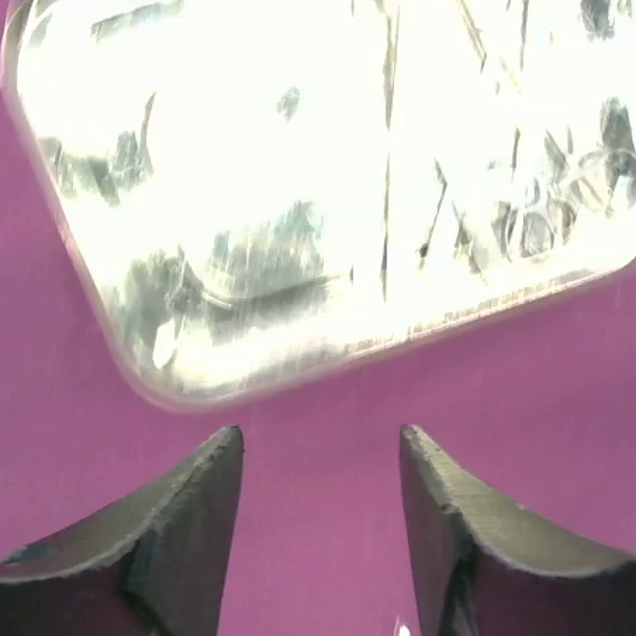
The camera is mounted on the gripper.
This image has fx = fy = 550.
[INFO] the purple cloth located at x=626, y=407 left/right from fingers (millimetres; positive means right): 142
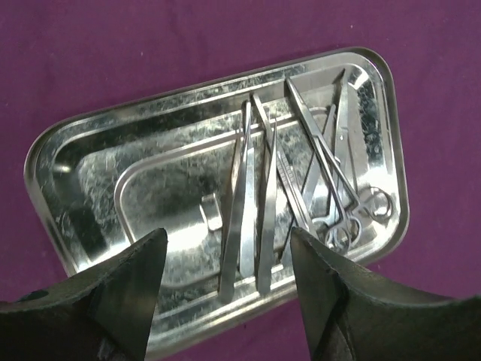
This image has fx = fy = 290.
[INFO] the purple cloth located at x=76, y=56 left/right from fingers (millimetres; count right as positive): -88
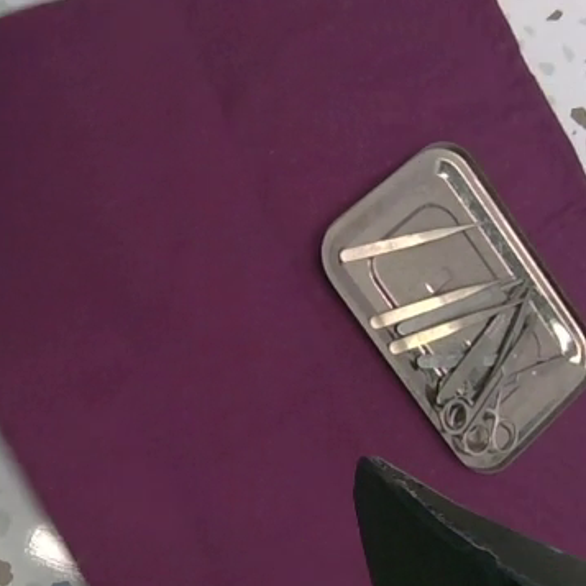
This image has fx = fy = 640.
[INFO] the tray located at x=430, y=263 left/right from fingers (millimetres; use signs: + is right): 193
